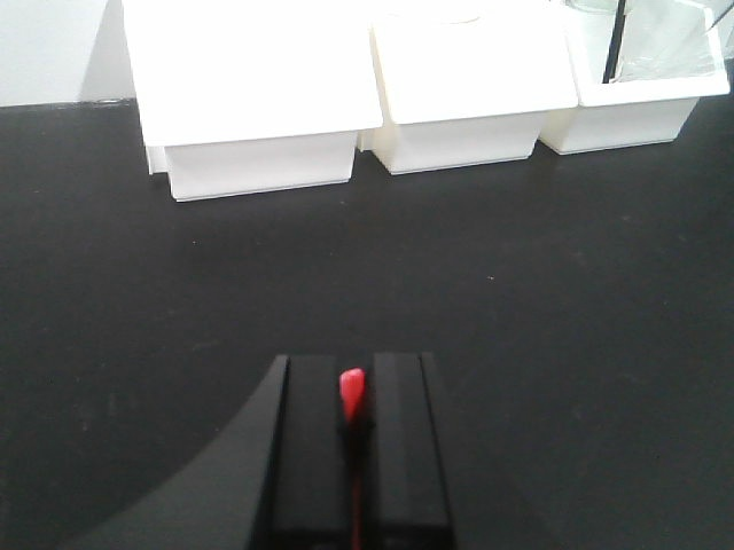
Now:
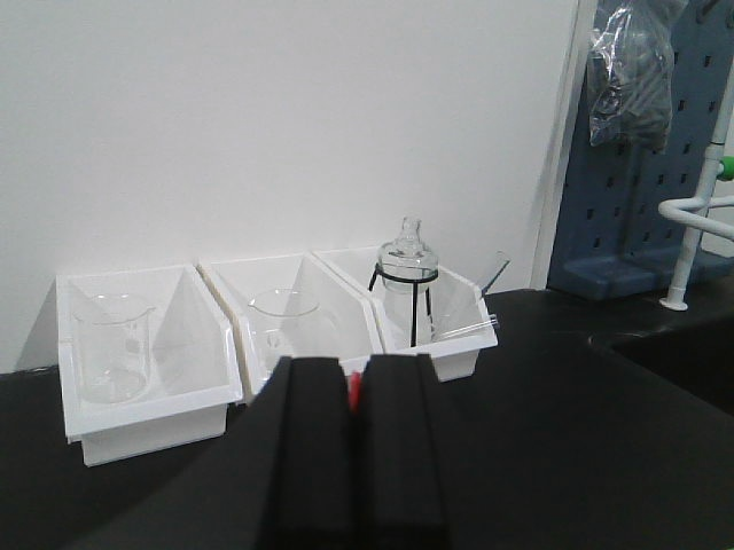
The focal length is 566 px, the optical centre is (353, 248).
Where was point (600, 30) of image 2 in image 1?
out of view
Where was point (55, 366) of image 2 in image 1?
[128, 96]
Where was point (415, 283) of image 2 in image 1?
out of view
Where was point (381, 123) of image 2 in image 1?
out of view
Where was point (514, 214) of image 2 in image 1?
out of view
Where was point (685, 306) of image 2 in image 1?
out of view
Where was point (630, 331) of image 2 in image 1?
out of view
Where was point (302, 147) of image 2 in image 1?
out of view
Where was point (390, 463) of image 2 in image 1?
on the gripper
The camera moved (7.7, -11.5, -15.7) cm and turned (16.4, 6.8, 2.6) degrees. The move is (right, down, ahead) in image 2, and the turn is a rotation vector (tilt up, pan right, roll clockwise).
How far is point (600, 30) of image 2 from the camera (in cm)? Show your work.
Same point in image 1: out of view, so can't triangulate
Depth by eye ≈ 87.5 cm
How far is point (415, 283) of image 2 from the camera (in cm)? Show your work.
Same point in image 1: out of view, so can't triangulate
Depth by eye ≈ 67.4 cm
